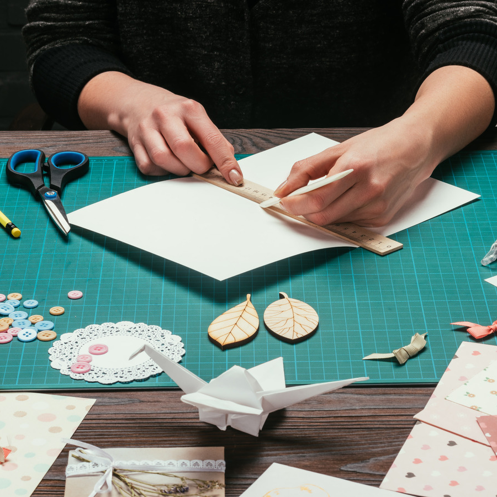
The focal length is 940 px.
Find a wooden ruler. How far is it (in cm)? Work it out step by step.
Location: (334, 228)
Edges: (193, 173), (396, 249)
Apparent size = sqrt((396 - 193)**2 + (249 - 173)**2) = 217 px
Physical size ~ 18.6 cm
Depth = focal length * physical size / apparent size = 940 * 18.6 / 217 = 80.6 cm
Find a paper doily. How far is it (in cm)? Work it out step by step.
Location: (116, 351)
Edges: (49, 354), (181, 345)
Apparent size = sqrt((181 - 49)**2 + (354 - 345)**2) = 132 px
Physical size ~ 9.5 cm
Depth = focal length * physical size / apparent size = 940 * 9.5 / 132 = 67.7 cm
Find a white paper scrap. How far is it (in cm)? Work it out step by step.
Location: (237, 218)
Edges: (71, 222), (474, 197)
Apparent size = sqrt((474 - 71)**2 + (222 - 197)**2) = 404 px
Physical size ~ 34.6 cm
Depth = focal length * physical size / apparent size = 940 * 34.6 / 404 = 80.5 cm
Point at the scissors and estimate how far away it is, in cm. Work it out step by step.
Location: (56, 178)
Edges: (21, 151), (69, 232)
Apparent size = sqrt((69 - 21)**2 + (232 - 151)**2) = 94 px
Physical size ~ 8.9 cm
Depth = focal length * physical size / apparent size = 940 * 8.9 / 94 = 89.0 cm
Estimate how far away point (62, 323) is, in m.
0.699
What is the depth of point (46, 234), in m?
0.805
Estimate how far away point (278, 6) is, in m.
1.116
